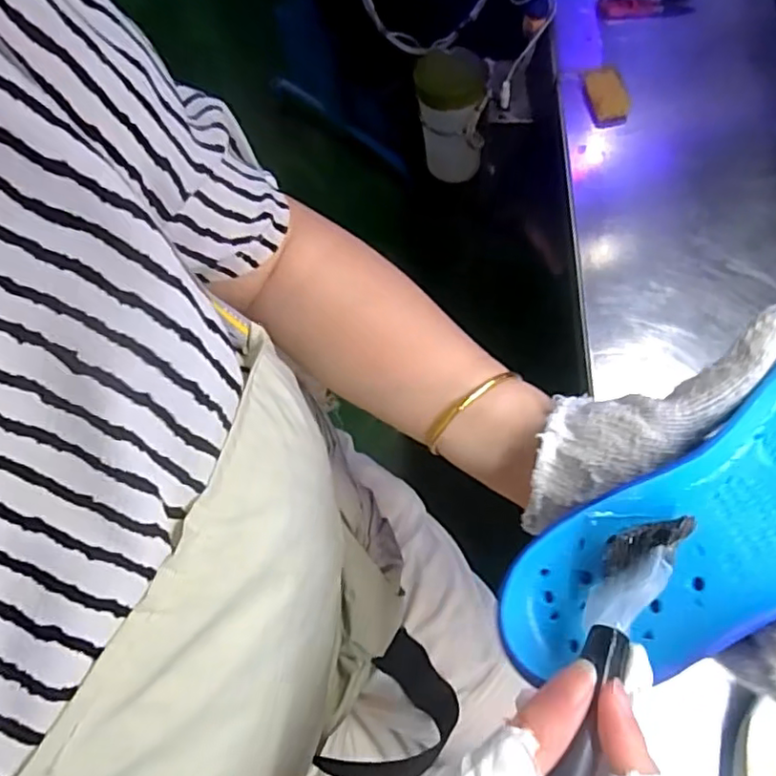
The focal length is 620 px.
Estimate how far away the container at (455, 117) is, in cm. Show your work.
Edge pixels: (453, 50), (452, 184)
Real size ≈ 15.5 cm
Size in pixels = √((453 − 452)² + (184 − 50)²) = 134 px
Distance = focal length × real size / size in pixels = 620 × 15.5 / 134 = 71.7 cm
